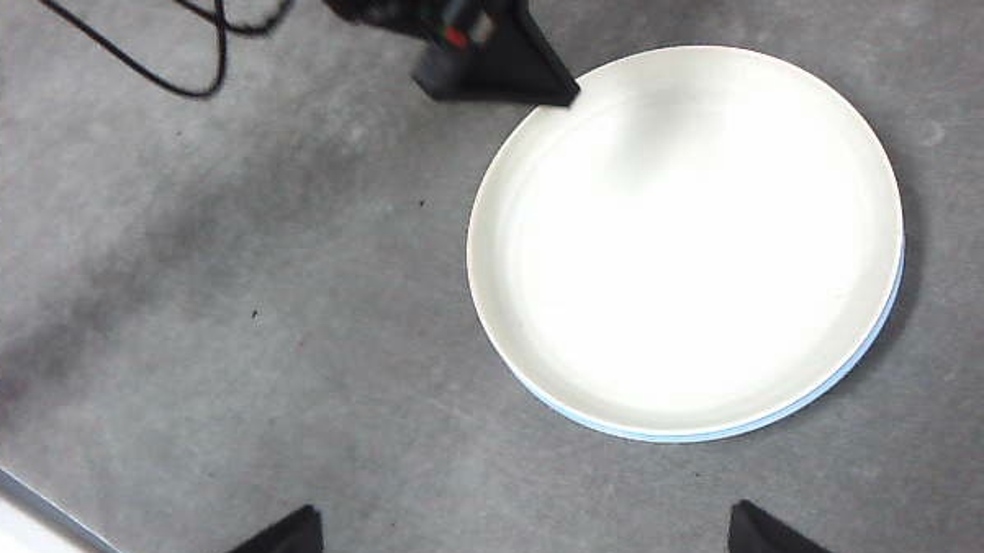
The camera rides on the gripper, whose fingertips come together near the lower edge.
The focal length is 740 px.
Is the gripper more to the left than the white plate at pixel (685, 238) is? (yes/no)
Yes.
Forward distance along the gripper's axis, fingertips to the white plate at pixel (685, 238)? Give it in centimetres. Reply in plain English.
Moving straight along its axis, the tool tip reaches the level of the white plate at pixel (685, 238) after 27.2 cm.
